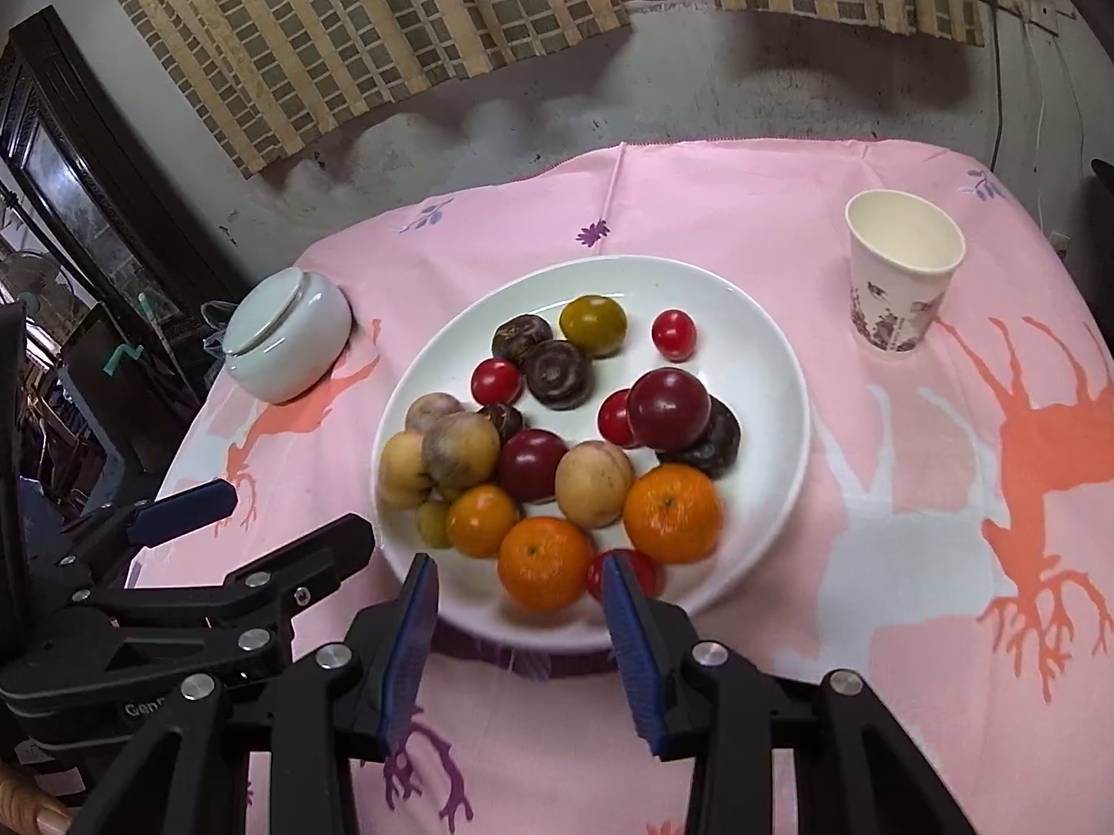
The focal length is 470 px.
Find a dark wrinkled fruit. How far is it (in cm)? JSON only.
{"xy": [556, 369], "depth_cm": 27.5}
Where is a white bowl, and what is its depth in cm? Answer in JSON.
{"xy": [283, 338], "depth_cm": 37.1}
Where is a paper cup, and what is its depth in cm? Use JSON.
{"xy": [906, 254], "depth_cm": 18.5}
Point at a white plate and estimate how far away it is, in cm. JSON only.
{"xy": [744, 359], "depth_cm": 24.6}
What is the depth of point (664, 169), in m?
0.375
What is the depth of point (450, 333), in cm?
32.9
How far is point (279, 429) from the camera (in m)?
0.404
